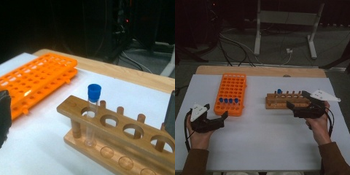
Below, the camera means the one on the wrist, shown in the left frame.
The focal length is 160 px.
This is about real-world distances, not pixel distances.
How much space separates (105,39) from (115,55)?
25.4 cm

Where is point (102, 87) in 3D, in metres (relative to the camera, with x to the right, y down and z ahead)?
(0.036, -0.001, 0.401)

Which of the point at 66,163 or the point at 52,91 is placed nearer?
the point at 66,163

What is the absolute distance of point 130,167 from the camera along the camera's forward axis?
0.222m

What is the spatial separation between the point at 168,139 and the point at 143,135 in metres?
0.025

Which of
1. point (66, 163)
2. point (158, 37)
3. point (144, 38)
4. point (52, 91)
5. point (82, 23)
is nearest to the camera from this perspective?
point (66, 163)

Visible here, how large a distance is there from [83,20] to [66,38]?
10.49 inches

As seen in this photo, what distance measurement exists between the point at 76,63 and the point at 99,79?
0.076m

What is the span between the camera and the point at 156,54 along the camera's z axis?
6.199ft

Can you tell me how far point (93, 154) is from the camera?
239 millimetres

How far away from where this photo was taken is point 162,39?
203.4cm

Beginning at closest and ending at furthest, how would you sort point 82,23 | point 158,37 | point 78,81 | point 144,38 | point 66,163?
point 66,163 < point 78,81 < point 82,23 < point 144,38 < point 158,37

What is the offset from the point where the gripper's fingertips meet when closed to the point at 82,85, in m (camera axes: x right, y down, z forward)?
(-0.010, -0.013, 0.297)

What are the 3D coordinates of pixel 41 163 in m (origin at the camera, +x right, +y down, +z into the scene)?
(-0.074, 0.122, 0.245)

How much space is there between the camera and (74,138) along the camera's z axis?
26.5 centimetres

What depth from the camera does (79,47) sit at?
5.345 feet

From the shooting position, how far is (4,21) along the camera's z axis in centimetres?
113.8

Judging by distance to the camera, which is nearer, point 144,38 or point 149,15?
point 149,15

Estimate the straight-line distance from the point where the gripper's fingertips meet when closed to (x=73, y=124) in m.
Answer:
0.144

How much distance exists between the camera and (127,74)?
47.5 centimetres

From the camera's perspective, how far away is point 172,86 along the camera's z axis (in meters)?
0.416

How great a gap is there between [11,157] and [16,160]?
0.012 metres

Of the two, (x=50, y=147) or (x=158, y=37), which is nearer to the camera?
(x=50, y=147)

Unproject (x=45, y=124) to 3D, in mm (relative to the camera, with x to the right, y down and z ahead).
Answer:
(-85, 74, 312)

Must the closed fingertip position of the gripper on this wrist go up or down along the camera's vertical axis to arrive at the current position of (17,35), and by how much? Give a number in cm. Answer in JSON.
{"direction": "up", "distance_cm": 45.1}

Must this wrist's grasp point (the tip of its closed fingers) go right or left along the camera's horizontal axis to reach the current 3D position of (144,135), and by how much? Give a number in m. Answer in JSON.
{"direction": "right", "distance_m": 0.065}

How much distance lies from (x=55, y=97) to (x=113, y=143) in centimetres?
18.4
